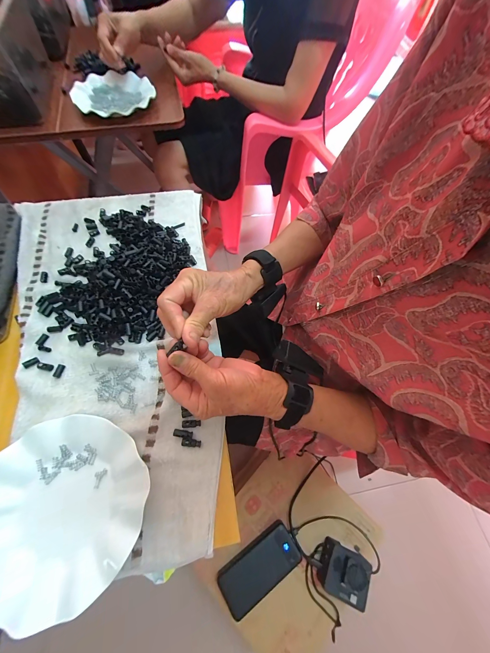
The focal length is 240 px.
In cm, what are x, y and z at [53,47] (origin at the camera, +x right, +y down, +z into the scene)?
(-49.6, -72.4, 61.0)

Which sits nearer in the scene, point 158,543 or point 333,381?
point 158,543

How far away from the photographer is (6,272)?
0.39 meters

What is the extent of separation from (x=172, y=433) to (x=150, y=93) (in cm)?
74.5

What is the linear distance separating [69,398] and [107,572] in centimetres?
19.7

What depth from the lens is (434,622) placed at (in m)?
0.99

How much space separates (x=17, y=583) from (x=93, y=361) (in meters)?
0.23

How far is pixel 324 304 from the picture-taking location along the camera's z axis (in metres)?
0.29

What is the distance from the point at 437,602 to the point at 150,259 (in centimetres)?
179.8

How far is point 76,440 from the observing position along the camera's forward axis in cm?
29.3

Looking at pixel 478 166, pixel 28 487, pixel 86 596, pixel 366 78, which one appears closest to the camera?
pixel 478 166

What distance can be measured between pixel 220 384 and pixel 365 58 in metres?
0.98

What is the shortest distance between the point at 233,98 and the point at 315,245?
2.039ft

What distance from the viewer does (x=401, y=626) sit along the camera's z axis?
997mm

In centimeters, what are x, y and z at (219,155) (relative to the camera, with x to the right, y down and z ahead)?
(-8.1, -53.6, 73.9)

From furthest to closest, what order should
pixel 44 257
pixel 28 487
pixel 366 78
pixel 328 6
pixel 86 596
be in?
pixel 366 78 → pixel 328 6 → pixel 44 257 → pixel 28 487 → pixel 86 596

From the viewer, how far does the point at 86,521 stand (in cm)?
26.4

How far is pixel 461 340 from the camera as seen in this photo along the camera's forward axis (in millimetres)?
177

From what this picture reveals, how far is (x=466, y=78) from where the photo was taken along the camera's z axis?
162 mm

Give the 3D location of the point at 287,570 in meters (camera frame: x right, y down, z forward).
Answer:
(0.081, 0.467, 0.451)

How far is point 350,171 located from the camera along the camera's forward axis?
305 mm

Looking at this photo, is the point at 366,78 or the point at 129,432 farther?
the point at 366,78

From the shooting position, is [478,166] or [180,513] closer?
[478,166]
